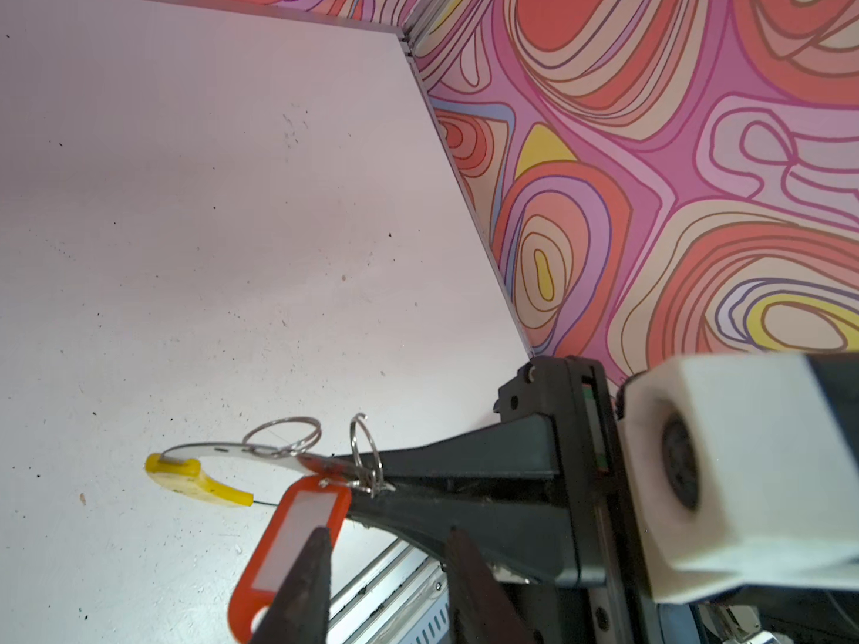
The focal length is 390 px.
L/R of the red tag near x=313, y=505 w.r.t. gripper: Left.
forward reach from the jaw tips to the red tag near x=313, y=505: 25 mm.
